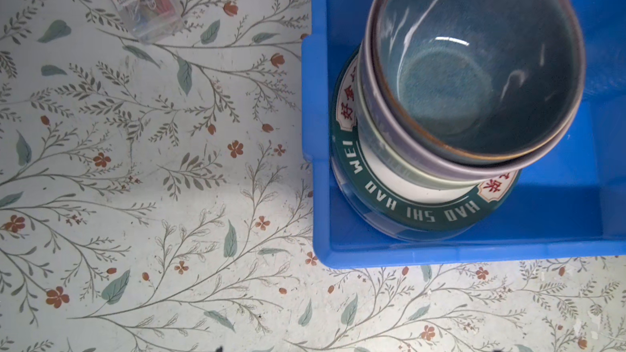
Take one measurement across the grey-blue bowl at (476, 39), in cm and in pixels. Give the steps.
Actual size ~ 14.3 cm
Edges: (373, 69), (584, 69)
Size in pixels = 584 - 373 = 211 px
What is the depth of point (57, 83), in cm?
26.9
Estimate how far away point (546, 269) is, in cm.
31.9
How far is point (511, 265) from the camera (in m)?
0.314
